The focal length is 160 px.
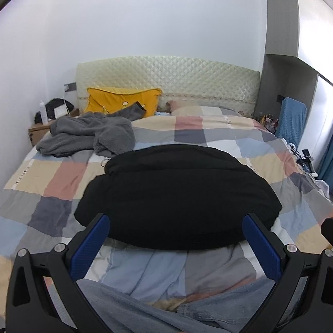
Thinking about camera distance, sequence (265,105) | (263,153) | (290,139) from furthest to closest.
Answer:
(265,105), (290,139), (263,153)

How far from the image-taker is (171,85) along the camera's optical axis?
1.197 meters

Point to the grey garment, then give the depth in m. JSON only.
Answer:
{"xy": [87, 135], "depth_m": 0.728}

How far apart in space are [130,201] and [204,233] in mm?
178

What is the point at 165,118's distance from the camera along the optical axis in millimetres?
962

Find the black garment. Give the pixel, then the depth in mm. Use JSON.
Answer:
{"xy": [177, 194], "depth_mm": 360}

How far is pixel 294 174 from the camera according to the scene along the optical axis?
60.0 centimetres

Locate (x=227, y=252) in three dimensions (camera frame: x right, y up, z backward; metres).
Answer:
(0.166, -0.239, -0.365)

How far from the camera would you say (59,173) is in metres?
0.561

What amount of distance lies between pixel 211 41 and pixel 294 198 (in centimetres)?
138.2

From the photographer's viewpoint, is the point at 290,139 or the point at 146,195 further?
the point at 290,139

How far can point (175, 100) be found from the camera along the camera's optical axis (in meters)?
1.264

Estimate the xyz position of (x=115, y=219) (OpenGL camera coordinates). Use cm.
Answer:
(-11.3, -11.4, -31.7)

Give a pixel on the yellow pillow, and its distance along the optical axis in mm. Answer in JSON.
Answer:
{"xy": [121, 98], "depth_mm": 1106}

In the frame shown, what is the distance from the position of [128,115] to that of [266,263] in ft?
3.615

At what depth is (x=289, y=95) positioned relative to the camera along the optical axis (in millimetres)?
1155

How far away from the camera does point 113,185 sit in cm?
36.8

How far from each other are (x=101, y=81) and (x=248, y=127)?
4.002 feet

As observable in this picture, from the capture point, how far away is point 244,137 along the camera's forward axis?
0.866 metres

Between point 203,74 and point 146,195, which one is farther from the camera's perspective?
point 203,74
